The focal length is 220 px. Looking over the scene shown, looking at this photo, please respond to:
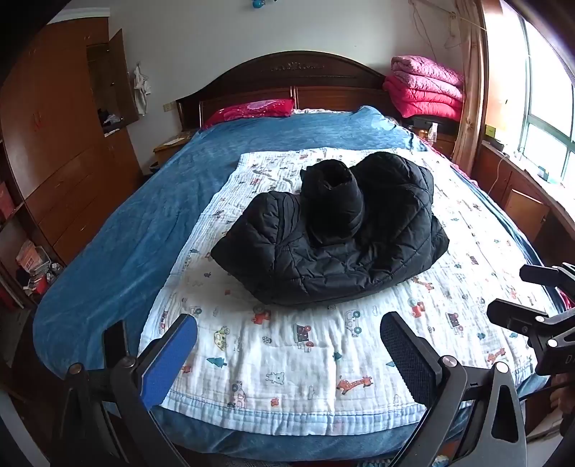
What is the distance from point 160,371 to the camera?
0.225 ft

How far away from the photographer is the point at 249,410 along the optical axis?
0.844 feet

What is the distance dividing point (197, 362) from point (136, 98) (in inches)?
98.63

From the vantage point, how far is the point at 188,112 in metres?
1.728

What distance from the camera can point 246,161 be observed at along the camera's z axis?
954 millimetres

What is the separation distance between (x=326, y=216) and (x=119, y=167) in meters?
2.525

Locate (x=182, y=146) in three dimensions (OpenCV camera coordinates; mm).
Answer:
(-930, -907, 1646)

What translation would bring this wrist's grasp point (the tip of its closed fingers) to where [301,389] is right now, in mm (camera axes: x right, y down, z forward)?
(21, 174, 147)

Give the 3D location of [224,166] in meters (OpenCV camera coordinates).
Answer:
(-0.311, -0.403, 1.000)

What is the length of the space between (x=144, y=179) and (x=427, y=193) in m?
2.916

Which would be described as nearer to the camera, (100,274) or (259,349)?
(259,349)

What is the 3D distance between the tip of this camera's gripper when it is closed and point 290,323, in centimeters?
25.6

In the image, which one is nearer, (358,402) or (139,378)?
(139,378)

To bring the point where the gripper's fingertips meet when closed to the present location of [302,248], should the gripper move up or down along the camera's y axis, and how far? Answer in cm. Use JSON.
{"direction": "up", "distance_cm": 3.4}

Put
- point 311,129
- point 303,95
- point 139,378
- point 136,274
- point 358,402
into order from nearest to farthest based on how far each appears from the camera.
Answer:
point 139,378 < point 358,402 < point 136,274 < point 311,129 < point 303,95

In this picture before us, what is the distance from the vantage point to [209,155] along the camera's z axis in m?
1.173

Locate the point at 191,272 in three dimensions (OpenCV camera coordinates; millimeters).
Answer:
(-238, 60, 507)

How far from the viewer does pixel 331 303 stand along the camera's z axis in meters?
0.352

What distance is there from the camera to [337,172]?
0.387 m

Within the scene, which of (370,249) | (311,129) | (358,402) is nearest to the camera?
(358,402)

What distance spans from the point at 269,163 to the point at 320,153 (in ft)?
0.806

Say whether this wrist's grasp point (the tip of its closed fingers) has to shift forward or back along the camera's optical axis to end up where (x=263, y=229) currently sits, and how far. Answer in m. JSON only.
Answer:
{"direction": "forward", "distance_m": 0.223}

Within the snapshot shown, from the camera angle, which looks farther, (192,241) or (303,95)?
(303,95)

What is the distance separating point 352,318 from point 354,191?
0.220 m

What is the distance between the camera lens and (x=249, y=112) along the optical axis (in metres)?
1.435

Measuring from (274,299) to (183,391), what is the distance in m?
0.231

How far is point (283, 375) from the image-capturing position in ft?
0.986
